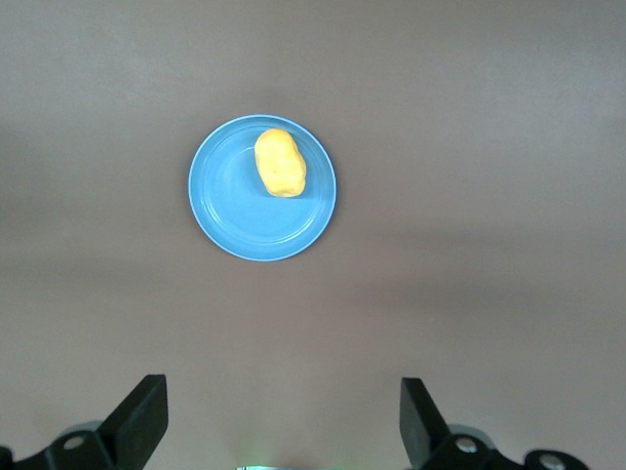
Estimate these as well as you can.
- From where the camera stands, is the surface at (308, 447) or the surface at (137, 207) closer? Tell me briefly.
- The surface at (137, 207) is closest.
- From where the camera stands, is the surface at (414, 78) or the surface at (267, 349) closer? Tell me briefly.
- The surface at (414, 78) is closest.
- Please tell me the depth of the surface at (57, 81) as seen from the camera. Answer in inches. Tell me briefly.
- It's 20.4 inches away.
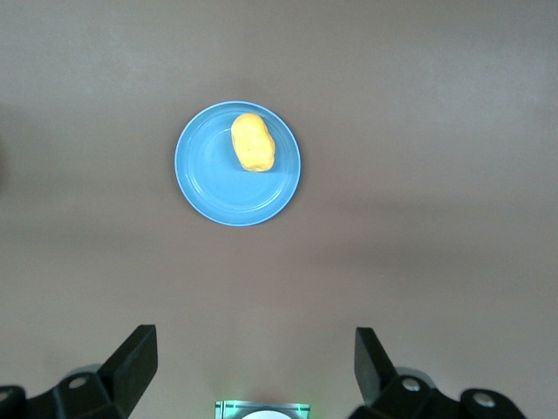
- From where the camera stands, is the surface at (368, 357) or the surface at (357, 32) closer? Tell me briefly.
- The surface at (368, 357) is closest.
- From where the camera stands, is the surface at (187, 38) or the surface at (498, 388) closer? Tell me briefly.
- The surface at (187, 38) is closest.
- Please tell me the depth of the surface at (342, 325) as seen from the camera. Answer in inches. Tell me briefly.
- It's 25.2 inches away.
